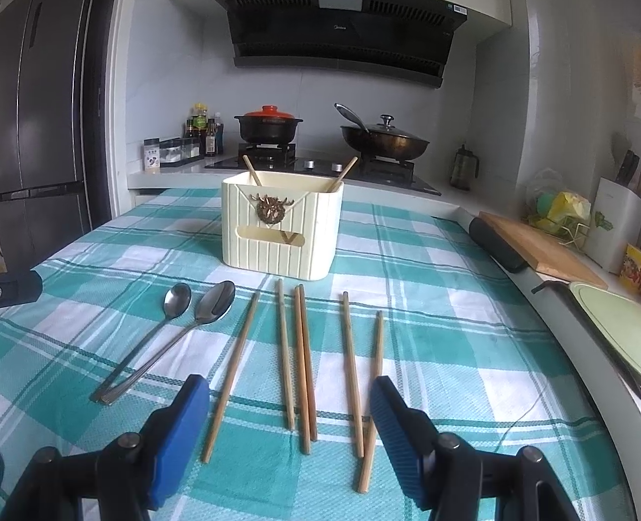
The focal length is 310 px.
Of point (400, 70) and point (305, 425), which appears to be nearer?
point (305, 425)

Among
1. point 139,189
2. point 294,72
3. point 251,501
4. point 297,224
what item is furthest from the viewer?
point 294,72

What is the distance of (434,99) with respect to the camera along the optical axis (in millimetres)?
1187

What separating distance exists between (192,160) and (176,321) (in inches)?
37.43

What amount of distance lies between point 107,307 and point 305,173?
0.720 m

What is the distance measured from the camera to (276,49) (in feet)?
3.481

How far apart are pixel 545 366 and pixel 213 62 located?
1.589m

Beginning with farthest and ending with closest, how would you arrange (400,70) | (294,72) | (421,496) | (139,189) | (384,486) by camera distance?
(294,72)
(400,70)
(139,189)
(384,486)
(421,496)

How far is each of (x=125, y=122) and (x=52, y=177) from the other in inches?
15.39

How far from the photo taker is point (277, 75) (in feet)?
3.935

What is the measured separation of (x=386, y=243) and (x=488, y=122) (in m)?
0.888

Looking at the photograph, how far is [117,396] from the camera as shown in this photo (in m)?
0.200

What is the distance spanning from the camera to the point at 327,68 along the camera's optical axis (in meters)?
1.171

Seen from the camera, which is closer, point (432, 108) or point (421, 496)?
point (421, 496)

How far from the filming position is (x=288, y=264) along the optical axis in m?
0.421

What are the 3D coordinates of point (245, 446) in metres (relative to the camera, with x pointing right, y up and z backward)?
(-0.052, -0.134, -0.187)

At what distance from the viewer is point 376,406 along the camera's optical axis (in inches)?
4.03

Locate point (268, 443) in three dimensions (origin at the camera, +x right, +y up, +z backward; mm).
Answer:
(-36, -133, -193)

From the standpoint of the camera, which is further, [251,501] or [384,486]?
[384,486]

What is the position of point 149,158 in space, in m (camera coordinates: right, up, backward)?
(-0.555, 0.359, -0.870)

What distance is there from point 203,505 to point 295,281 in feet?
1.033

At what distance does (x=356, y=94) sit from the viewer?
121.7cm

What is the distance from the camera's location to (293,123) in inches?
40.69
